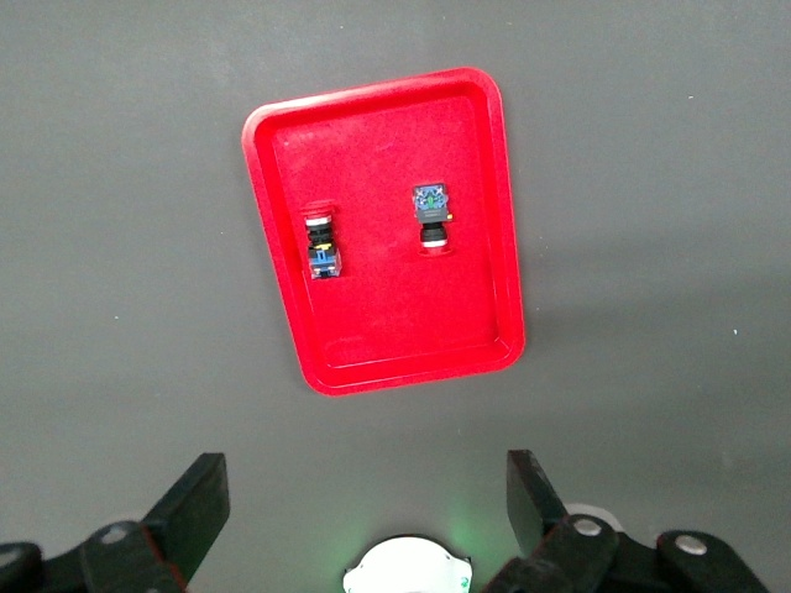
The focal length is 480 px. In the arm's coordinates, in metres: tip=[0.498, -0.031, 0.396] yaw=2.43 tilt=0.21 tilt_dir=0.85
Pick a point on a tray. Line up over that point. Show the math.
Tray: at (410, 314)
Spot straight below the gripper: (389, 253)
Gap right in the picture ≈ 0.024 m
Gap up in the picture ≈ -0.075 m
Picture right, in the arm's axes = (cos(yaw), sin(yaw)) = (cos(2.43), sin(2.43)) = (-0.757, 0.653)
Picture up, in the arm's axes = (-sin(yaw), cos(yaw)) = (-0.653, -0.757)
Move = gap right × picture right + gap up × picture up = 0.024 × (-0.757, 0.653) + (-0.075) × (-0.653, -0.757) = (0.031, 0.072) m
Goal = tip + move = (0.498, -0.031) + (0.031, 0.072) = (0.529, 0.041) m
Length of the move = √(0.031² + 0.072²) = 0.078 m
Lined up to begin with (within 0.02 m)? 0.078 ≥ 0.02, so no
